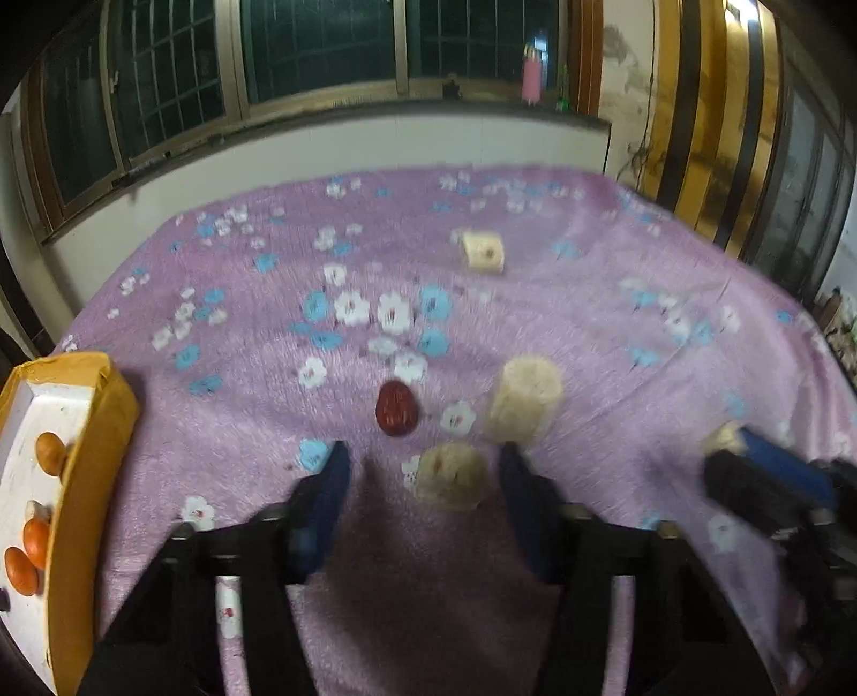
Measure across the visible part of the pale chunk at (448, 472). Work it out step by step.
True size ≈ 2.7 cm
Opposite edges: (417, 466), (489, 482)
Size in pixels = √((489 − 417)² + (482 − 466)²) = 74 px
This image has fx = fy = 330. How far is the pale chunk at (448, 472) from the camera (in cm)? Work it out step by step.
Depth = focal length × true size ÷ size in pixels = 330 × 2.7 ÷ 74 = 12.0 cm
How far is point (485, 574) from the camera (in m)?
0.106
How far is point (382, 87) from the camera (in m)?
0.837
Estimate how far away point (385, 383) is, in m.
0.156
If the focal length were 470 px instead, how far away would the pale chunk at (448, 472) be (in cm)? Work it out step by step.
Depth = focal length × true size ÷ size in pixels = 470 × 2.7 ÷ 74 = 17.1 cm
